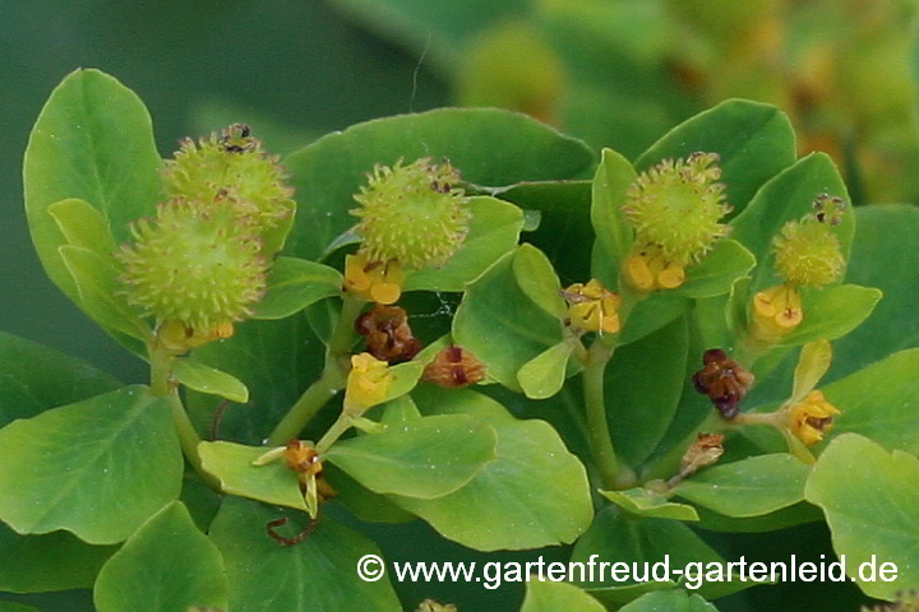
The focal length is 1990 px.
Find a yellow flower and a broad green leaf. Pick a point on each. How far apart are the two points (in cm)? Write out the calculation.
Yellow flower: pixel (592, 307), depth ≈ 8.2 cm
Broad green leaf: pixel (410, 144), depth ≈ 8.8 cm
Offset across the image ≈ 1.1 cm
Depth offset = 8.8 - 8.2 = 0.6 cm
Straight-line distance = sqrt(offset across the image^2 + depth offset^2) = sqrt(1.1^2 + 0.6^2) = 1.3 cm
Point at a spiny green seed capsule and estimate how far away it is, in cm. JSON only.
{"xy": [194, 264], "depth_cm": 7.5}
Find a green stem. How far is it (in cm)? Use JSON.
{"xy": [326, 379], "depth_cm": 8.3}
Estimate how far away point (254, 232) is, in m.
0.078
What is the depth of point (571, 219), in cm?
8.7
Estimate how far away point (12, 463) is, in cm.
7.7
